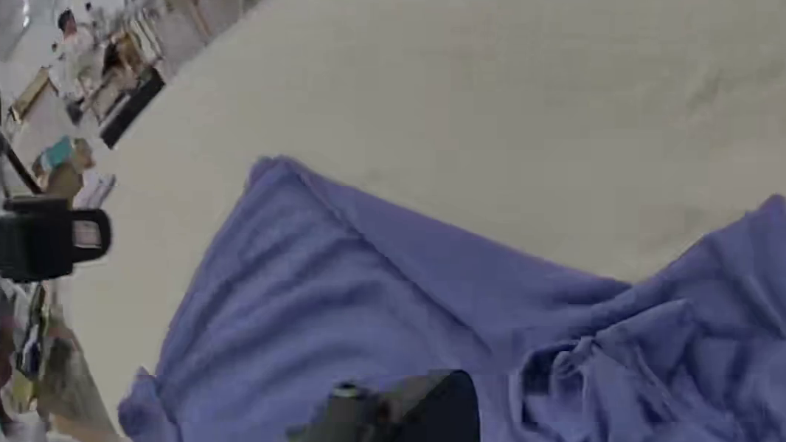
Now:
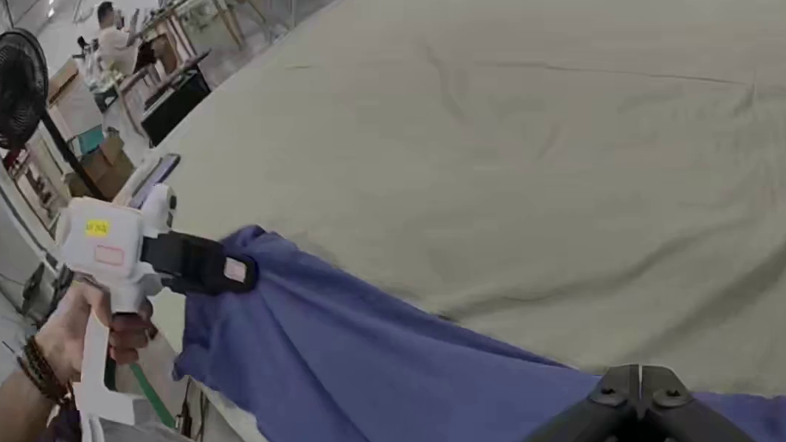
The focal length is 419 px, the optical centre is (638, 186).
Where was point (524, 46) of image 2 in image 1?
[453, 29]
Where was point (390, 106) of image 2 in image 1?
[302, 110]
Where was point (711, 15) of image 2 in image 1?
out of view
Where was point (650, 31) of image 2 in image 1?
[601, 3]
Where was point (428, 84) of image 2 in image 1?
[343, 81]
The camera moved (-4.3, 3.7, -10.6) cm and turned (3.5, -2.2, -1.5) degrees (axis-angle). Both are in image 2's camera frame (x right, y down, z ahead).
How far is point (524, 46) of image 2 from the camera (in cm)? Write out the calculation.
Same point in image 1: (453, 29)
Lens distortion: too large to triangulate
Depth ~ 64.4 cm
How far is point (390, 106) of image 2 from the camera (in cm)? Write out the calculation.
Same point in image 1: (302, 110)
Lens distortion: too large to triangulate
Depth ~ 54.9 cm
